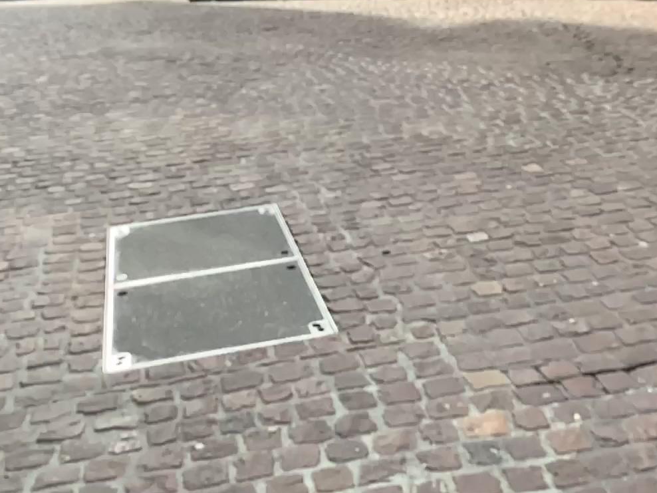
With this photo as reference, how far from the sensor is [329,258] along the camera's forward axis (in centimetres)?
365

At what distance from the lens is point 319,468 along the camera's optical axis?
94.8 inches

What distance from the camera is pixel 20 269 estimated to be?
3.79 meters

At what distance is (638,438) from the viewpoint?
7.87ft

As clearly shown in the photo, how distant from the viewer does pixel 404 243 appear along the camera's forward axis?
3.73 metres

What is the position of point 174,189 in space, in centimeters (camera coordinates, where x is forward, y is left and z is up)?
(460, 66, 25)

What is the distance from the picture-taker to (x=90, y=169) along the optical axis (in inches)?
196

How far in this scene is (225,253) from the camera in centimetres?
378

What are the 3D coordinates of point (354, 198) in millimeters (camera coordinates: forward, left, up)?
(4296, -106, 193)

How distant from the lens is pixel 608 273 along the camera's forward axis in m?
3.30

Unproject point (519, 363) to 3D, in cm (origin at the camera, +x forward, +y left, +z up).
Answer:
(279, -50, -31)

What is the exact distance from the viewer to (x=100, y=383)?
2894 millimetres
